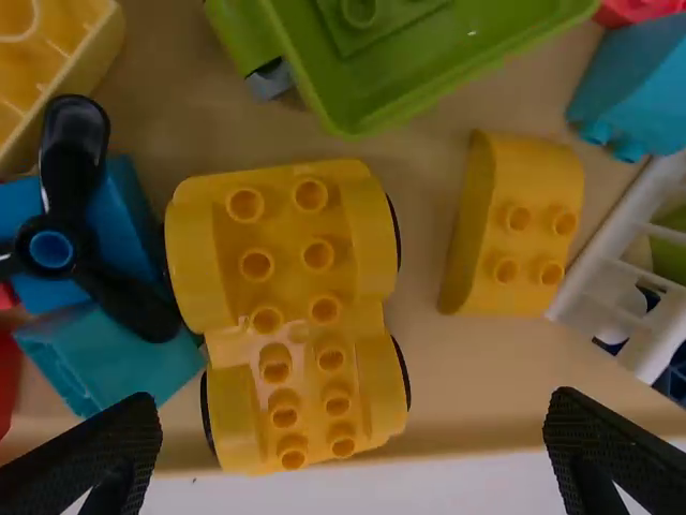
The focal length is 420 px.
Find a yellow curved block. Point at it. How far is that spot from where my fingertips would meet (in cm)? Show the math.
Where the fingertips would meet: at (354, 413), depth ≈ 9.5 cm
Yellow curved block: at (531, 225), depth ≈ 12.8 cm
Forward = object depth - fingertip depth = 12.8 - 9.5 = 3.3 cm
Right of the fingertips ≈ 5.4 cm
Down from the fingertips ≈ -4.5 cm
Total distance = sqrt(forward^2 + right^2 + down^2) = sqrt(3.3^2 + 5.4^2 + (-4.5)^2) = 7.8 cm
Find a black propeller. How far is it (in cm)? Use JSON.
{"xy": [74, 205], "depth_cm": 9.6}
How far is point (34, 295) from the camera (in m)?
0.105
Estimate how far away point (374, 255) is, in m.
0.109
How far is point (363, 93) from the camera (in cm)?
10.9
